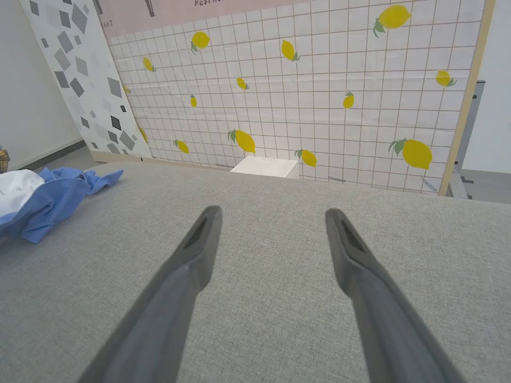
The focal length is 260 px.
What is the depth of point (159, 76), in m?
1.04
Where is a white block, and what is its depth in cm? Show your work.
Location: (255, 165)
Endpoints: (238, 163), (298, 169)
Size in pixels = √((298 - 238)² + (169 - 163)²) = 60 px
Real size ≈ 23.0 cm
Depth = focal length · real size / size in pixels = 260 · 23.0 / 60 = 99.7 cm
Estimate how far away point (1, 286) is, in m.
0.29
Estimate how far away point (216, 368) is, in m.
0.19
